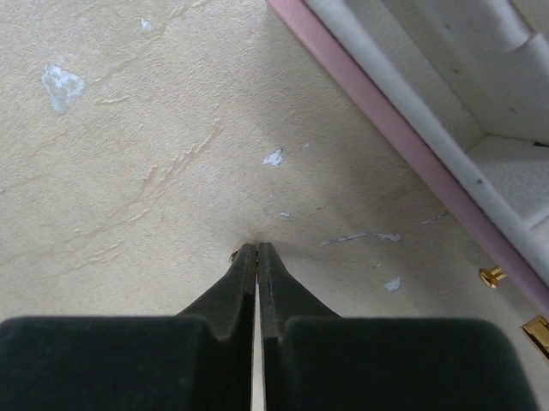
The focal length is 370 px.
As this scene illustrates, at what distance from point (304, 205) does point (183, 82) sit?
0.06m

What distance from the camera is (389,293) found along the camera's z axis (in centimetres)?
15.6

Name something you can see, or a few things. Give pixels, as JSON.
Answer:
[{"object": "gold fleck", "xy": [235, 254]}, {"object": "gold stud", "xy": [492, 276]}]

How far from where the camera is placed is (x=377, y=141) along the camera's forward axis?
134mm

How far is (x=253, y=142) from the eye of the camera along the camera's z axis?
13.9cm

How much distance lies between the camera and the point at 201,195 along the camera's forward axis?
0.15 m

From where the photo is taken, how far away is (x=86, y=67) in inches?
5.30

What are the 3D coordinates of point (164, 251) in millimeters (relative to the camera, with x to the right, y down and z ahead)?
(-48, 20, 160)

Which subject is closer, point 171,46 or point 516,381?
point 516,381

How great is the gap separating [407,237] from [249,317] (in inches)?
3.57

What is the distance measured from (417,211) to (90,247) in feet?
0.46

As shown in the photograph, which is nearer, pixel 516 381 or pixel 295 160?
pixel 516 381

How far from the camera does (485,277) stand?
0.403 ft

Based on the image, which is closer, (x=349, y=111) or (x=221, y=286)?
(x=221, y=286)

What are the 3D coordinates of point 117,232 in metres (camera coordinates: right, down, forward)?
(-0.068, 0.012, 0.159)

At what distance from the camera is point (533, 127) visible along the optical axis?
0.07 metres

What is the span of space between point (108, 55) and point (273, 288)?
0.338ft

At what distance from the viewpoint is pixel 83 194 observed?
154 millimetres
